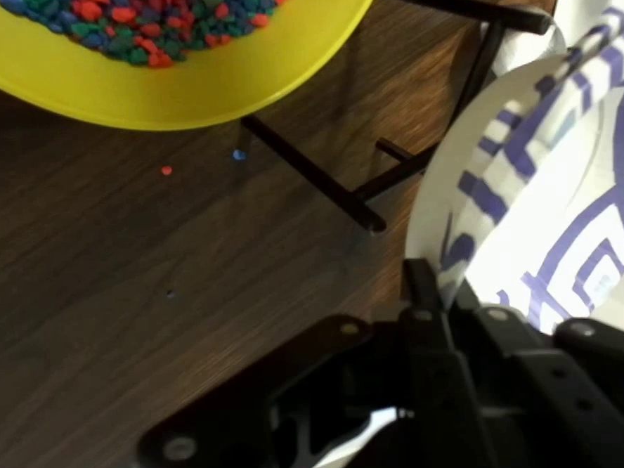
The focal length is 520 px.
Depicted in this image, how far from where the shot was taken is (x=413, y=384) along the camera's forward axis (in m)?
0.092

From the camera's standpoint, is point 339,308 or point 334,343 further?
point 339,308

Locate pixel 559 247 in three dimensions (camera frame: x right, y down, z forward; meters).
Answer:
(0.100, 0.006, 0.205)

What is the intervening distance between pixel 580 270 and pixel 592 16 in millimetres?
276

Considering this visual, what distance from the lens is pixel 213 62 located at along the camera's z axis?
0.674 ft

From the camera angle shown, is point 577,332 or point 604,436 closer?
point 604,436

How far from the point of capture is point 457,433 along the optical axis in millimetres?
78

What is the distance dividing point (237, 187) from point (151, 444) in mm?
214

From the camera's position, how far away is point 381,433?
90 millimetres

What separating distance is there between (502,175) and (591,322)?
0.041 m

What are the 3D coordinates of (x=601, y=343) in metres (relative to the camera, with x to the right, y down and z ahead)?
(0.064, 0.024, 0.112)

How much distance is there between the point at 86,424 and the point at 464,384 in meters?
0.284

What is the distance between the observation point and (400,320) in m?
0.126

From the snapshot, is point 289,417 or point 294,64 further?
point 294,64

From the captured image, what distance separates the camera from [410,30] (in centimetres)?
30.1

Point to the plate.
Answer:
(556,186)

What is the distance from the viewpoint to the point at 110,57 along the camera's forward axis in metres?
0.191

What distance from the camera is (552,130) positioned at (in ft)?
0.416
